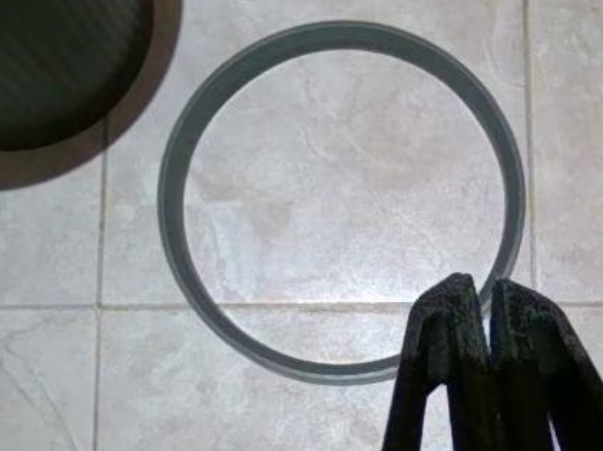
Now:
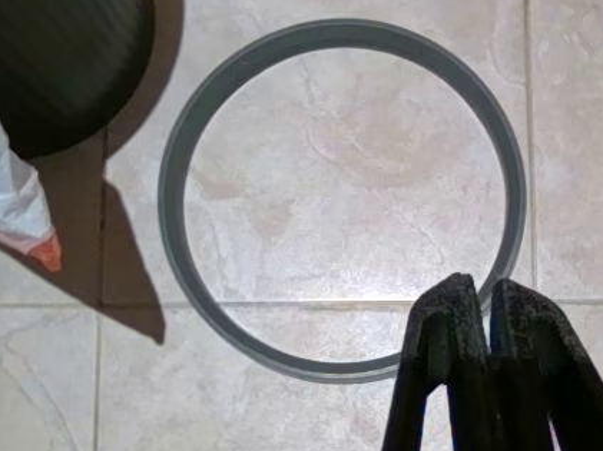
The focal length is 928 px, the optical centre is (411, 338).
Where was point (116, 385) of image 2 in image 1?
[116, 387]
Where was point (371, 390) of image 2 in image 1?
[371, 391]
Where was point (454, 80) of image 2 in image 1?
[453, 83]
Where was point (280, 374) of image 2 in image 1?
[279, 375]
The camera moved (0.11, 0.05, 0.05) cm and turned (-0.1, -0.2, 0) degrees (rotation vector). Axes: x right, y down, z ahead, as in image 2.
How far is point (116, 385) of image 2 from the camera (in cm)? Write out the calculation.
Same point in image 1: (116, 387)
Lens distortion: small
Without the rotation = (116, 387) rotated by (0.1, 0.2, 0) degrees = (120, 385)
Shift in x = 120 - 116 = 4 px, too small to triangulate
Depth ≈ 64.2 cm
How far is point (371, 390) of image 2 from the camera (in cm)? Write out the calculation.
Same point in image 1: (371, 391)
Lens distortion: small
Without the rotation = (371, 391) rotated by (0.1, 0.2, 0) degrees = (374, 389)
Shift in x = 374 - 371 = 3 px, too small to triangulate
Depth ≈ 63.9 cm
